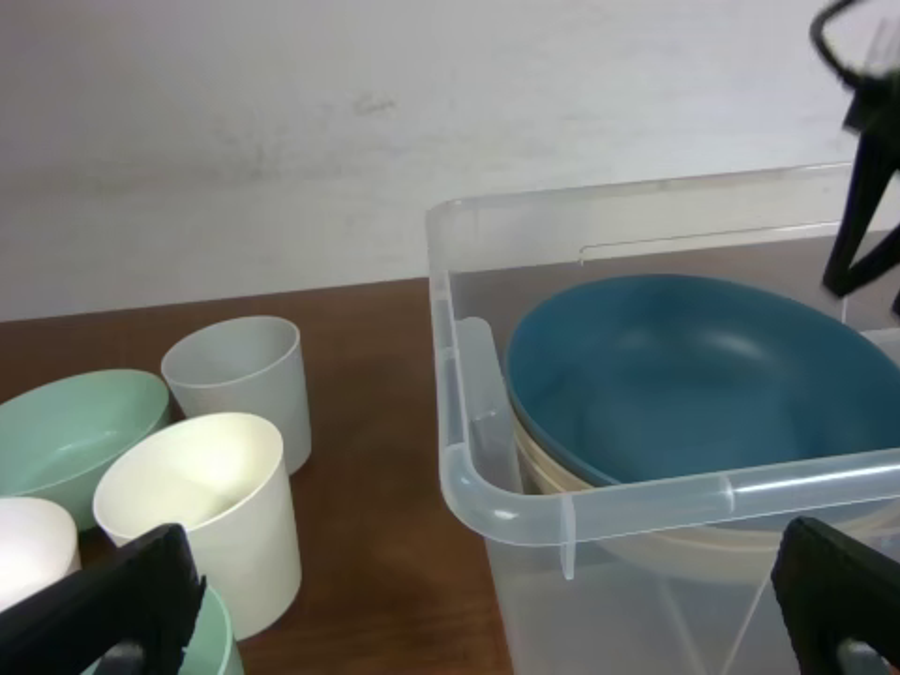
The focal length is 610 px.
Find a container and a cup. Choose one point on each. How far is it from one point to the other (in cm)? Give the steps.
Container: pixel (692, 225), depth ≈ 39.9 cm
Cup: pixel (225, 347), depth ≈ 37.1 cm
Difference in the image plane ≈ 30.5 cm
Depth difference = 39.9 - 37.1 = 2.8 cm
Straight-line distance = √(difference in the image plane² + depth difference²) = √(30.5² + 2.8²) = 30.6 cm
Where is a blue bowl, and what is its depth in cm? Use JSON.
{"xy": [685, 375], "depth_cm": 37.4}
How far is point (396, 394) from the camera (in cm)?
44.4
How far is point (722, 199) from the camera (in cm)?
39.3
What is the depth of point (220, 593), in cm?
24.9
